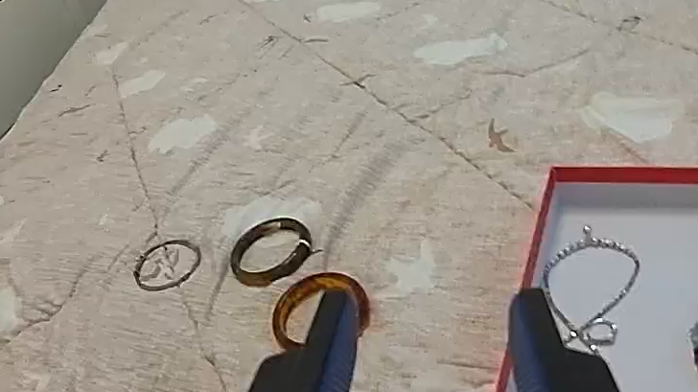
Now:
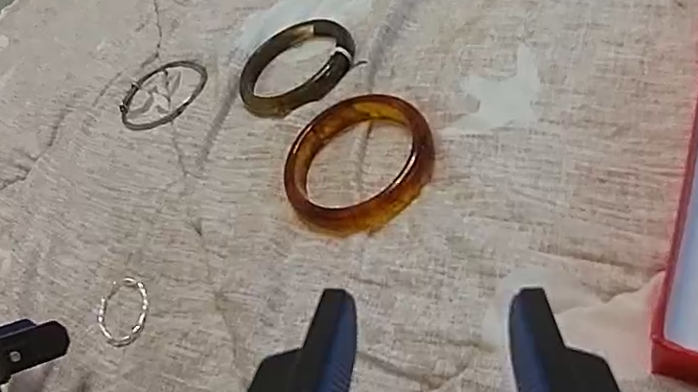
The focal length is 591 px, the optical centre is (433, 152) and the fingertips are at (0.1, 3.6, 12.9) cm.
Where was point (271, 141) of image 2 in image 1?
[259, 302]
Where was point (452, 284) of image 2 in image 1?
[385, 383]
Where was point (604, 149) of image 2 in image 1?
[474, 302]
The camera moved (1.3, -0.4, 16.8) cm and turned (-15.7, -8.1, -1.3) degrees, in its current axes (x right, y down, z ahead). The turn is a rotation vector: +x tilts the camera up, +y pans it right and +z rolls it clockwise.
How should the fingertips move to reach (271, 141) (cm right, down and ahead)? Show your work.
Same point in image 1: (259, 302)
Lens distortion: too large to triangulate
Depth by eye ≈ 31.3 cm
Right of the camera ≈ -8.8 cm
Down from the camera ≈ -0.6 cm
Offset = (right, down, depth) − fingertips = (-8.8, -0.6, 31.3) − (0.1, 3.6, 12.9) = (-8.9, -4.2, 18.4) cm
Is that point where the fingertips would close? no
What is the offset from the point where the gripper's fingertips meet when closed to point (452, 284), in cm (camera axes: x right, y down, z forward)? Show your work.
Same point in image 1: (385, 383)
Lens distortion: too large to triangulate
Depth by eye ≈ 22.7 cm
Right of the camera = (x − centre x) × depth ÷ focal length = (452 − 433) × 22.7 ÷ 591 = 0.7 cm
Down from the camera = (y − centre y) × depth ÷ focal length = (284 − 152) × 22.7 ÷ 591 = 5.1 cm
Offset = (right, down, depth) − fingertips = (0.7, 5.1, 22.7) − (0.1, 3.6, 12.9) = (0.6, 1.5, 9.8) cm
Is that point where the fingertips would close? no
